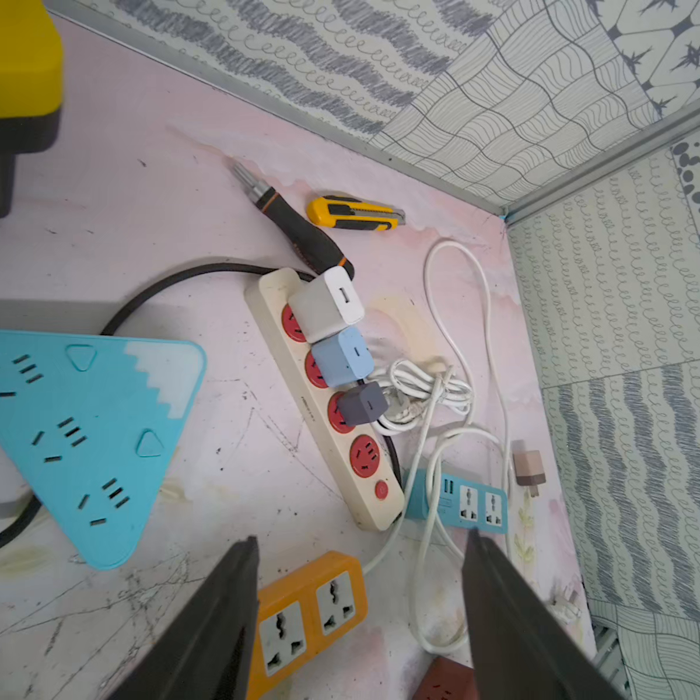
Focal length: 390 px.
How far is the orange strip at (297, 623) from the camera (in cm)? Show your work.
Real size ≈ 6.3 cm
Edge pixels: (268, 584), (320, 653)
Size in pixels = √((320 − 268)² + (653 − 584)²) = 86 px
Distance from the camera = focal length × real size / size in pixels = 390 × 6.3 / 86 = 28.6 cm
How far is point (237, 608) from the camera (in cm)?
8.0
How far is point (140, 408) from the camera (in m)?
0.251
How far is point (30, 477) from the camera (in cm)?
21.5
